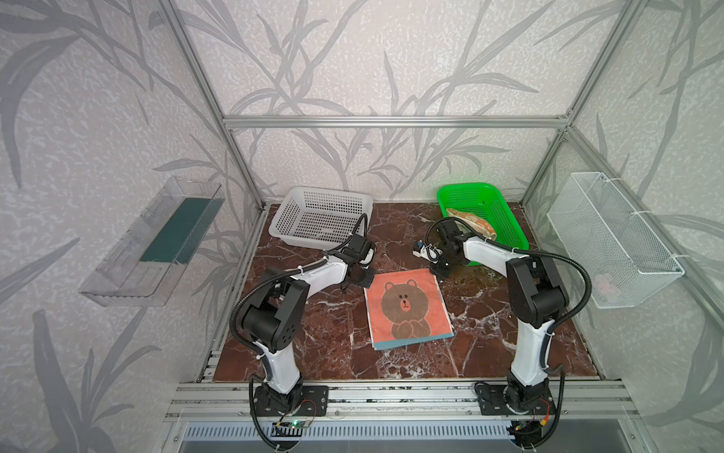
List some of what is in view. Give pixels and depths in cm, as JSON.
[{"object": "aluminium frame rail", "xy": [229, 121], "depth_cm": 95.9}]
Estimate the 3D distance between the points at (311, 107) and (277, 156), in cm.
26.2
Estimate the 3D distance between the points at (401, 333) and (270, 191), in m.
0.83
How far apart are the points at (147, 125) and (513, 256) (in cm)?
91.5
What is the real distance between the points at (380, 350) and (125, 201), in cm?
75.0
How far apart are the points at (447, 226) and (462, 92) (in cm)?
45.3
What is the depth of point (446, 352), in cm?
83.8
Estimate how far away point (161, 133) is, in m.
0.73
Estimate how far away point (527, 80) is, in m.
0.89
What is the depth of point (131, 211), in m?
0.64
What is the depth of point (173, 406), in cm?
75.2
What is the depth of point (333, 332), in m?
0.88
